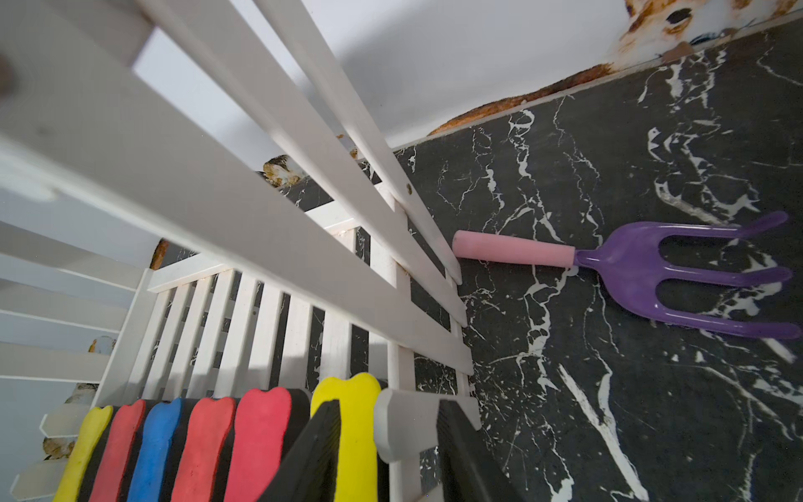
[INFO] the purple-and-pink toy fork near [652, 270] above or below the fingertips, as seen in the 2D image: above
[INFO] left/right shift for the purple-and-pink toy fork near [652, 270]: right: 19.3 centimetres
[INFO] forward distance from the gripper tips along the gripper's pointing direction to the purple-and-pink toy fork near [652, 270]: 12.0 centimetres
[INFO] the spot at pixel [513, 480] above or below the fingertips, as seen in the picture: below
